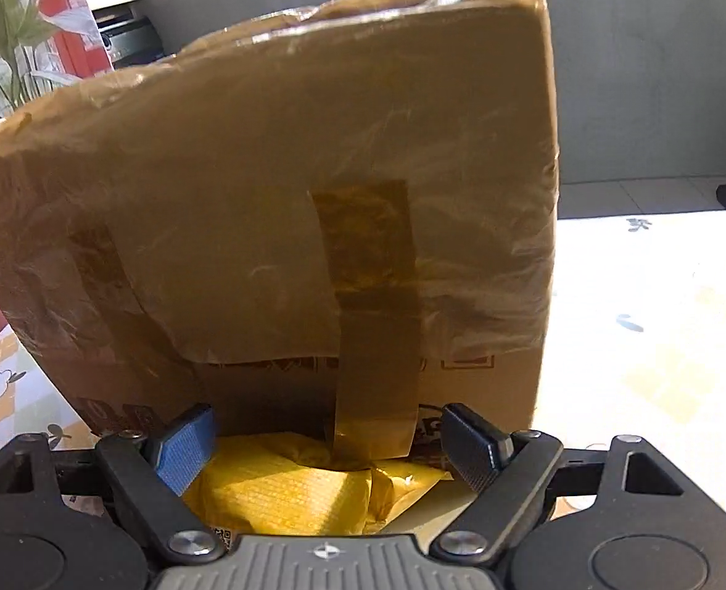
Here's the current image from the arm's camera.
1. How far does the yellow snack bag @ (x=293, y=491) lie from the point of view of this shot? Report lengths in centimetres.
It's 14.6 centimetres away.
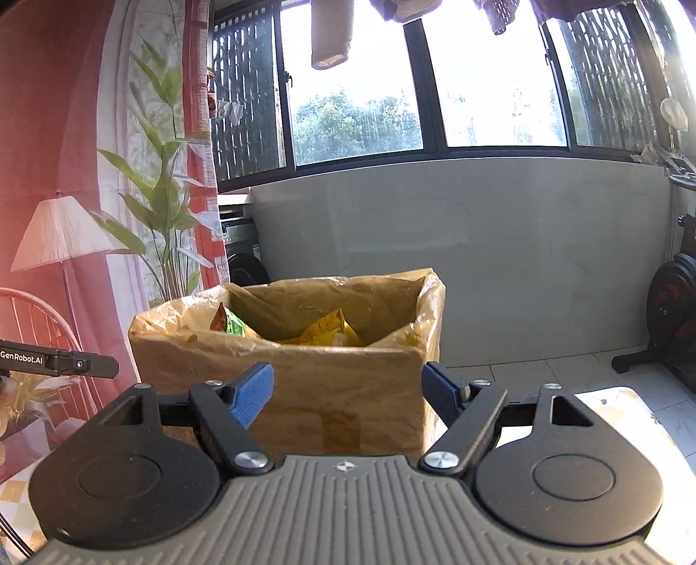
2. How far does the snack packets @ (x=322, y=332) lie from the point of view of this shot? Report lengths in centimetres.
It's 34.8 centimetres away.
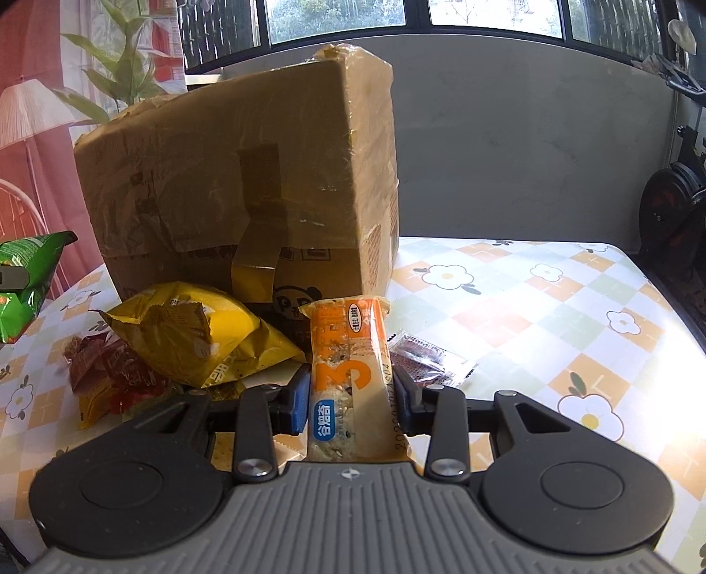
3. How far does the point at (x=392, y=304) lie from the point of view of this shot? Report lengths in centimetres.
It's 31.6 centimetres away.
